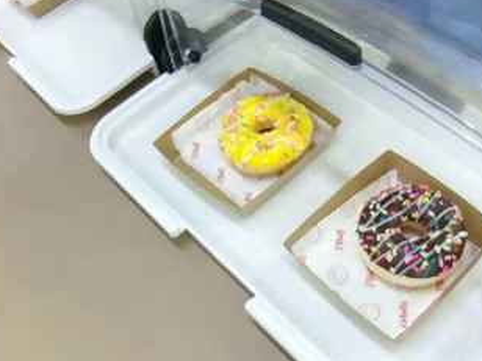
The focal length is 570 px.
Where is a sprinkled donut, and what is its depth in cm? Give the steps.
Position in the image: (412, 233)
Edge pixels: (357, 235), (467, 235)
Size in the image = 467 - 357 = 110 px
True size ≈ 9.4 cm
Distance = focal length × true size / size in the image = 570 × 9.4 / 110 = 48.7 cm
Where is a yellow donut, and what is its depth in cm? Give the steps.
Position in the image: (266, 135)
Edge pixels: (221, 134), (312, 134)
Size in the image = 312 - 221 = 91 px
True size ≈ 9.0 cm
Distance = focal length × true size / size in the image = 570 × 9.0 / 91 = 56.4 cm
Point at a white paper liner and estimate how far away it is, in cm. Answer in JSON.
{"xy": [329, 252], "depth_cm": 49.8}
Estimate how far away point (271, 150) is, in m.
0.529
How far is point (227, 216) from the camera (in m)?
0.534
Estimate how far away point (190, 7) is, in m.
0.590
